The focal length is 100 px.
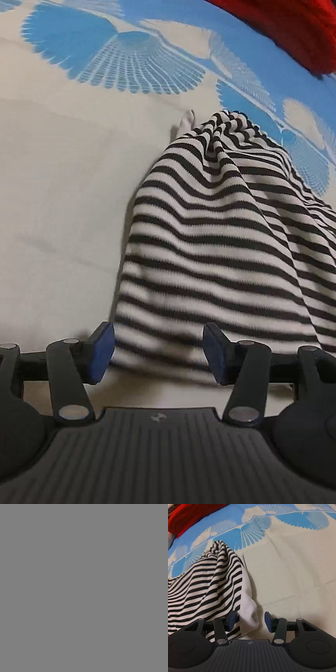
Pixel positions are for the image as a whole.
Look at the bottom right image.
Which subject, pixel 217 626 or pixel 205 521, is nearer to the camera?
pixel 217 626

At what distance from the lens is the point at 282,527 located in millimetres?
276

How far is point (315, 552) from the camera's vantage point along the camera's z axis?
0.210m

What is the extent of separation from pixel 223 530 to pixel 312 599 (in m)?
0.429

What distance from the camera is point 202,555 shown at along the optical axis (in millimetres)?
347

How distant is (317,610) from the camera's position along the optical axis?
0.164m

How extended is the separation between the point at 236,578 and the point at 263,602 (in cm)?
7.6

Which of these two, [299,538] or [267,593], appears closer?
[267,593]

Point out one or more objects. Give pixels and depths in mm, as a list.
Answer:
- red folded blanket (191, 518): 516 mm

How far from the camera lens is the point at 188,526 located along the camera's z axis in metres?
0.566

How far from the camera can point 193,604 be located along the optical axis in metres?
0.190

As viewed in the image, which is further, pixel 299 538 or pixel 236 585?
pixel 299 538

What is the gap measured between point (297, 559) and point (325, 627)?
6.86 inches

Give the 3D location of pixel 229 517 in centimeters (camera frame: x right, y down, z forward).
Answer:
(-11.8, -38.4, 41.3)

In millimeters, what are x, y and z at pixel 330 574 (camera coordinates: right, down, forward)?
(195, -36, 180)

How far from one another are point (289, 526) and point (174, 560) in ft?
2.052

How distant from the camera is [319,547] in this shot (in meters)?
0.213

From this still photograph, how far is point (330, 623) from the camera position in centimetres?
14.4
